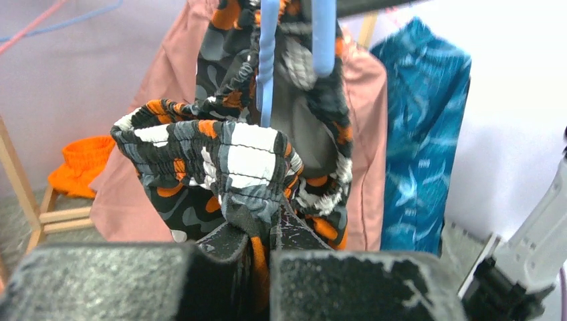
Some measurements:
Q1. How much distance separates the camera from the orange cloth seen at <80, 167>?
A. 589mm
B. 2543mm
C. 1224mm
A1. A

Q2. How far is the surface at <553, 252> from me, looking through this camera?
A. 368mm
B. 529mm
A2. A

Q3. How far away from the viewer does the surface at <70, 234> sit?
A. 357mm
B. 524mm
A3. B

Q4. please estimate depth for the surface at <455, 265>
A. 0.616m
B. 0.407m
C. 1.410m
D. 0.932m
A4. A

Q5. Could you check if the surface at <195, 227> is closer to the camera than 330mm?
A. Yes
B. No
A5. A

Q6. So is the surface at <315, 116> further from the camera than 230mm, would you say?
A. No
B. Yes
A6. A

